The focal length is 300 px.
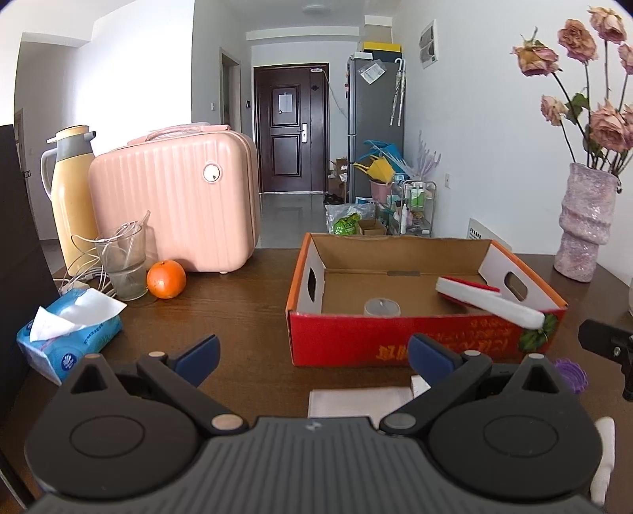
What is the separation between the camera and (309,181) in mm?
4618

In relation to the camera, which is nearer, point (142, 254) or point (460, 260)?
point (142, 254)

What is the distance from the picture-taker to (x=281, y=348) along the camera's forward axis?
1.076 feet

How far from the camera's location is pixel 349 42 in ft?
11.739

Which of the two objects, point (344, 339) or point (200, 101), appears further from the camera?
point (200, 101)

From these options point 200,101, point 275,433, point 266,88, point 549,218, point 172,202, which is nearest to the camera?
point 275,433

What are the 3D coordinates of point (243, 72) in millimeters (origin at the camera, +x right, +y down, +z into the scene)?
(-1028, -2747, 3512)

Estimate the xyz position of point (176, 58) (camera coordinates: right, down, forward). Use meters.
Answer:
(-1.255, -1.864, 1.992)

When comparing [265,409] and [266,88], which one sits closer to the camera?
[265,409]

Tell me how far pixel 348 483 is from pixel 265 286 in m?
0.425

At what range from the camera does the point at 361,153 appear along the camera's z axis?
2743 millimetres

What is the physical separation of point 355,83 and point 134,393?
3.064m

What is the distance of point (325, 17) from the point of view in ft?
9.653

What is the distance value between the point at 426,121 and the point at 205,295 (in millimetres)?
2234

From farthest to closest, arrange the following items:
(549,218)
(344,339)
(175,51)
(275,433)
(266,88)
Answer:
(266,88) → (175,51) → (549,218) → (344,339) → (275,433)

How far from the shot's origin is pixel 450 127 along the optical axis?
157.2 centimetres

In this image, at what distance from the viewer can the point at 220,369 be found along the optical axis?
0.294 meters

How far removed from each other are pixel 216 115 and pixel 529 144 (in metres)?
3.033

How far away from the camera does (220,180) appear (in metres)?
0.413

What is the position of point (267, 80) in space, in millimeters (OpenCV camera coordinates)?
(-744, -2862, 3958)

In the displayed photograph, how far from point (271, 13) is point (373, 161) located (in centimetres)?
253.7

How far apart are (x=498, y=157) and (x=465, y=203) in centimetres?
40.9

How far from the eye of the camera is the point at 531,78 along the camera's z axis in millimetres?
721
